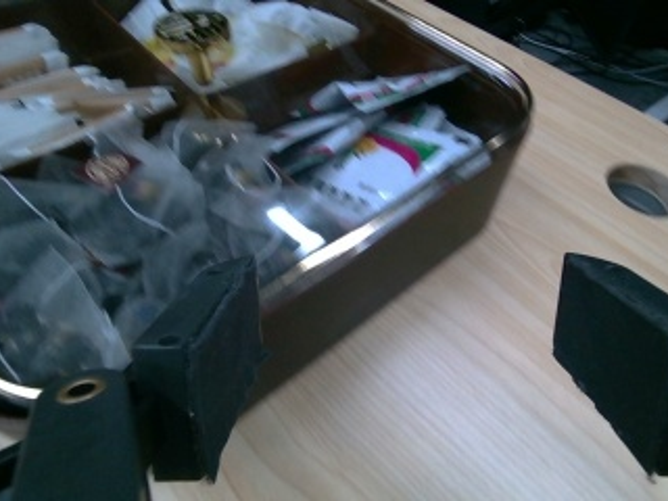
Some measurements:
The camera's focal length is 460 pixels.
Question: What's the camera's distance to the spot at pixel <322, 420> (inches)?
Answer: 7.2

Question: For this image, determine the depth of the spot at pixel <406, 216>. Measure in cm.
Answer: 17.1

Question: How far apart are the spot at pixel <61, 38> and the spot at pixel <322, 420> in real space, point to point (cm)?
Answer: 27.3

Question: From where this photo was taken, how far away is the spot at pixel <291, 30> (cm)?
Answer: 28.6

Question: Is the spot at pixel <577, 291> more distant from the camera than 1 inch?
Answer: Yep

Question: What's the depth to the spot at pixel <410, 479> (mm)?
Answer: 170

